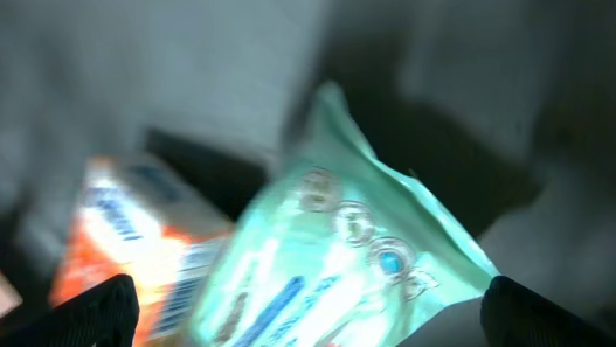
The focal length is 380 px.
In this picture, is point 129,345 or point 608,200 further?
point 608,200

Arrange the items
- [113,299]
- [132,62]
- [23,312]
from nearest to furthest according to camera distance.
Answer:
1. [113,299]
2. [132,62]
3. [23,312]

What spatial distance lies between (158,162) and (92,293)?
7.9cm

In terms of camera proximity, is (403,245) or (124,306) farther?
(403,245)

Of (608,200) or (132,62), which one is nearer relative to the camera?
(608,200)

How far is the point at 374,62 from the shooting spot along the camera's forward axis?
129 millimetres

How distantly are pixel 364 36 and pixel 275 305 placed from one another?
9.8 cm

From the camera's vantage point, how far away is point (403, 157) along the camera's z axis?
0.443 feet

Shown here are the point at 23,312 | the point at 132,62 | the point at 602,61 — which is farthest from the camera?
the point at 23,312

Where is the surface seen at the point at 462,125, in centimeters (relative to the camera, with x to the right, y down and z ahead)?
(5.3, -1.6, 12.9)

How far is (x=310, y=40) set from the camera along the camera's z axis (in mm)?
131

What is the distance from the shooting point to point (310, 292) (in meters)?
0.131

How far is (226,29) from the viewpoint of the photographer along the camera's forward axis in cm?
13.7

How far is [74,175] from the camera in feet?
0.554

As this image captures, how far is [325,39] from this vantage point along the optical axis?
0.426 ft

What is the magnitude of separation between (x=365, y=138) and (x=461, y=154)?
0.033m

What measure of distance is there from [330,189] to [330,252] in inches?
0.83

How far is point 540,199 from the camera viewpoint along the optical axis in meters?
0.130

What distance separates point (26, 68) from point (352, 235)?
15.2 cm

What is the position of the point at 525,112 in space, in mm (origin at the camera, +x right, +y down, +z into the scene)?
(71, -20, 123)

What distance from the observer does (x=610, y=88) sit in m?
0.116

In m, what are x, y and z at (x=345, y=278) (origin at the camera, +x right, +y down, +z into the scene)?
(0.012, 0.035, 0.127)
